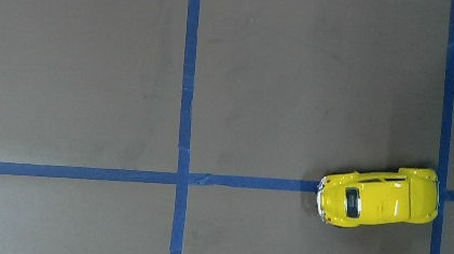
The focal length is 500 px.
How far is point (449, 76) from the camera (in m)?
0.457
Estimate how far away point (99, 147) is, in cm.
42.4
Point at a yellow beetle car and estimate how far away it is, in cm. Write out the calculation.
Position in the image: (354, 199)
Edge pixels: (317, 200), (438, 194)
Size in pixels = √((438 − 317)² + (200 − 194)²) = 121 px
Physical size ≈ 10.5 cm
Distance = focal length × physical size / size in pixels = 500 × 10.5 / 121 = 43.4 cm
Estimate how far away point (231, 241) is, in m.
0.441
